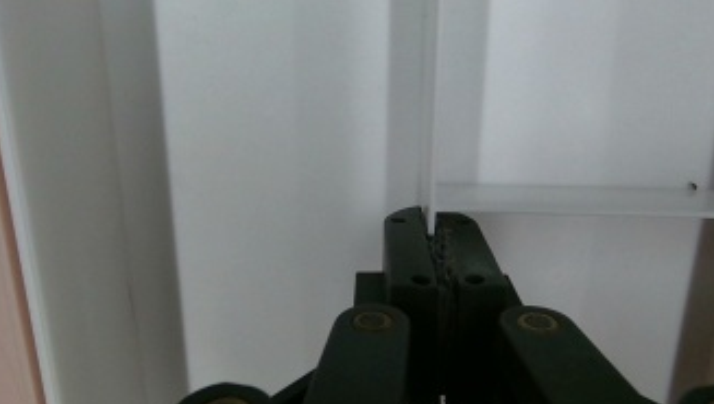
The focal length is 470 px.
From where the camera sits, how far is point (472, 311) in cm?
7.6

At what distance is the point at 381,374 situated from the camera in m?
0.060

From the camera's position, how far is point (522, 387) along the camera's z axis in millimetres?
62

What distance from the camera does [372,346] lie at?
66 mm

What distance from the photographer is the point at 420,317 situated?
0.255ft

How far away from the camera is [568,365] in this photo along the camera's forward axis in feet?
0.198

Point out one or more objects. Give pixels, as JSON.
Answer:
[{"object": "cross divider", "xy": [623, 202]}, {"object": "thin white divider", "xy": [433, 103]}]

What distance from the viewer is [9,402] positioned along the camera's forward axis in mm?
140

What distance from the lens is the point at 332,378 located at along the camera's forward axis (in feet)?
0.194
